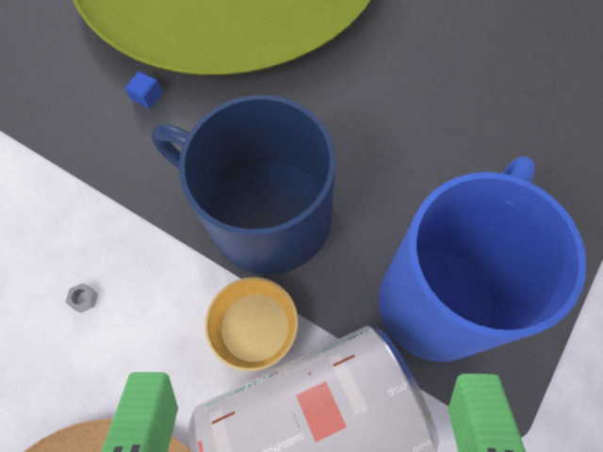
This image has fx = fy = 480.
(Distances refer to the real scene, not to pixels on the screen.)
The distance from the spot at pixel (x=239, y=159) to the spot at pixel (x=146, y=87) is 96 mm.
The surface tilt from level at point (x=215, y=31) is 0°.
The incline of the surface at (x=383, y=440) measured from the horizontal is 25°.
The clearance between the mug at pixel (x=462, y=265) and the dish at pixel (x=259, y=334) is 53 mm.
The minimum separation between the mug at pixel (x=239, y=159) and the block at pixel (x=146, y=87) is 61 mm.
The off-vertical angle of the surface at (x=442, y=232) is 0°.
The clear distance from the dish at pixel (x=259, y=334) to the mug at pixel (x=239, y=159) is 7 mm.
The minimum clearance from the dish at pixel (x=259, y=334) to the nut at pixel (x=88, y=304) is 81 mm.
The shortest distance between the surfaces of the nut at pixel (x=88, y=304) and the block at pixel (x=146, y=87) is 140 mm.
